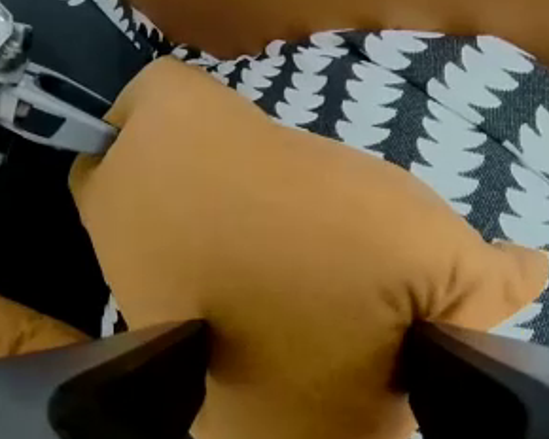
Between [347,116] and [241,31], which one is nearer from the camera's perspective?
[347,116]

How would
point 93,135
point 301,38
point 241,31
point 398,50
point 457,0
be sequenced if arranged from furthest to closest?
1. point 241,31
2. point 301,38
3. point 93,135
4. point 398,50
5. point 457,0

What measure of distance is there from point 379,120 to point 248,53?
22.0 cm

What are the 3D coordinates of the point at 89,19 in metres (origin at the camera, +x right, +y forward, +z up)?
(-0.266, 0.310, 0.266)

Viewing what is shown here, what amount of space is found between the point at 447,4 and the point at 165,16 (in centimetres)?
33.5

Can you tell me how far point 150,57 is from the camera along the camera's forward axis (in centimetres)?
36.6

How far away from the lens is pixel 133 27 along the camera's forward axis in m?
0.33

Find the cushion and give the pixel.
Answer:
(277, 237)

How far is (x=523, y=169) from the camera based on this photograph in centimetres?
13.4

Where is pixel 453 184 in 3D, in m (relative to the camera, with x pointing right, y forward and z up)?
(0.108, 0.151, 0.020)

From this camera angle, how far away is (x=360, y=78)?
195 millimetres

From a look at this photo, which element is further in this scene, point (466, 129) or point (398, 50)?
point (398, 50)

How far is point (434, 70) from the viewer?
16.0 cm

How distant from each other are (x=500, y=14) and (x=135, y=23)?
0.42 metres

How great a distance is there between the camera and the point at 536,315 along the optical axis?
0.13 m

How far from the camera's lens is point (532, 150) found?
0.13 meters

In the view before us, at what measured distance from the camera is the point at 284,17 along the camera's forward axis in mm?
228
